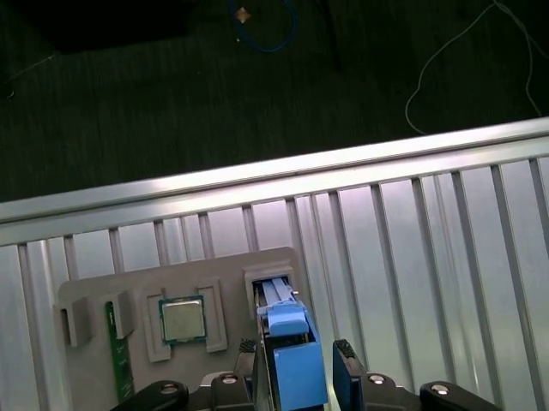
true distance the green memory stick near (120, 355) to the small square chip near (182, 319)	55 mm
viewer distance to the small square chip near (182, 319)	275 mm
measured depth of the green memory stick near (120, 355)	267 mm
